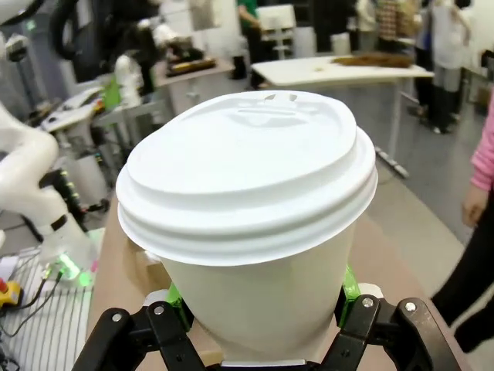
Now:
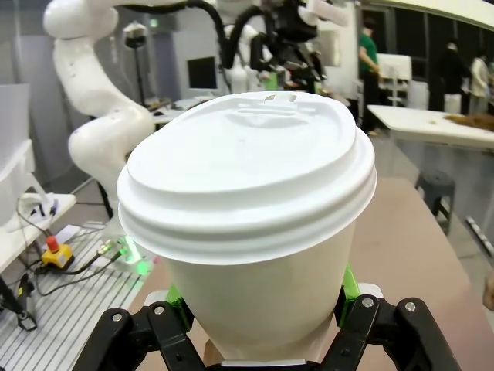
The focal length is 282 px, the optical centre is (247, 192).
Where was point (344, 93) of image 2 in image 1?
[229, 52]
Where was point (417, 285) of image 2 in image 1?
hidden
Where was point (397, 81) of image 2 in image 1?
[281, 30]
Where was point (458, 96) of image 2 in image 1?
[346, 34]
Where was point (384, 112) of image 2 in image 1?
[270, 69]
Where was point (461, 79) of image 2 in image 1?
[346, 19]
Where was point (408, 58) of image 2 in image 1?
[290, 6]
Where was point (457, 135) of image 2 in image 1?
[345, 78]
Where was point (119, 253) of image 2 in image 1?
[60, 273]
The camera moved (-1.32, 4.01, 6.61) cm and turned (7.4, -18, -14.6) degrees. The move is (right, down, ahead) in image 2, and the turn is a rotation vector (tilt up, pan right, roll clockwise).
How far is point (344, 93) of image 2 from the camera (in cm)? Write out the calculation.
Match in image 1: (229, 52)
Lens distortion: too large to triangulate
Estimated depth ~ 523.5 cm
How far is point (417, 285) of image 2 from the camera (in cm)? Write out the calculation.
Match in image 1: hidden, so can't triangulate
Estimated depth ~ 39.7 cm
